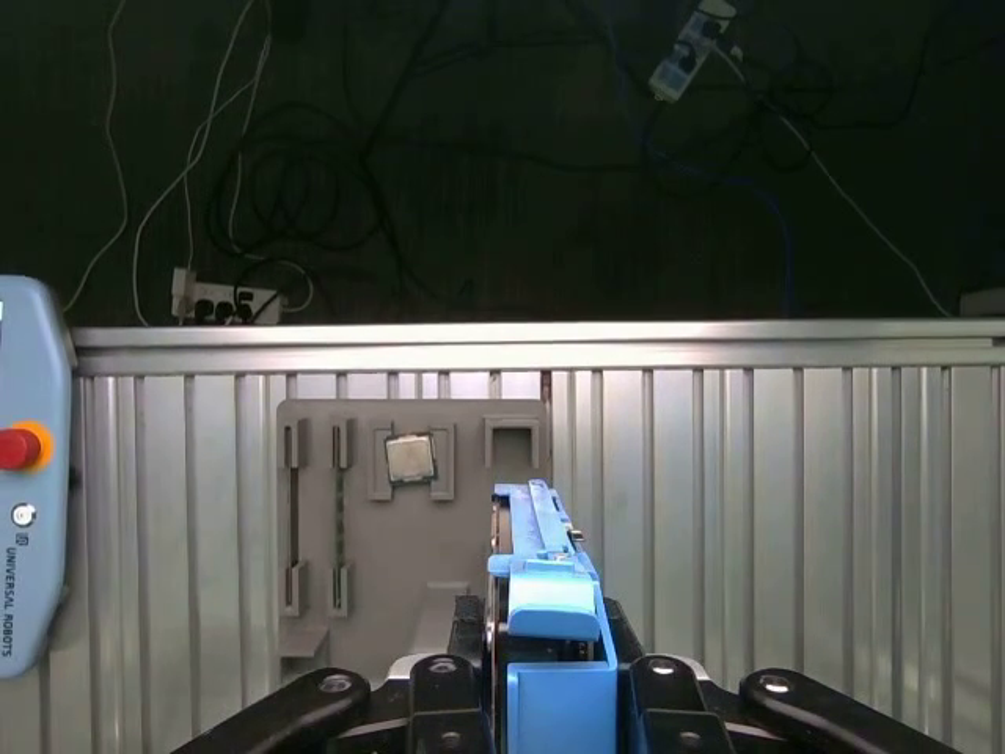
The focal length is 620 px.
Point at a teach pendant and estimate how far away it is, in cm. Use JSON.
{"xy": [24, 473], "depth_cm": 44.8}
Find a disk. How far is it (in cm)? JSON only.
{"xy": [537, 574], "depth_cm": 13.6}
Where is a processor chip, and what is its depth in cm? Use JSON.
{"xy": [412, 459], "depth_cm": 46.6}
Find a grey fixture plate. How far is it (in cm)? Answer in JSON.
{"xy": [410, 550], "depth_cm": 47.7}
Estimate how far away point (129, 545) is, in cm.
48.5
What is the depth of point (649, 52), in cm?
131.7
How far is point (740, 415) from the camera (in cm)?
49.1
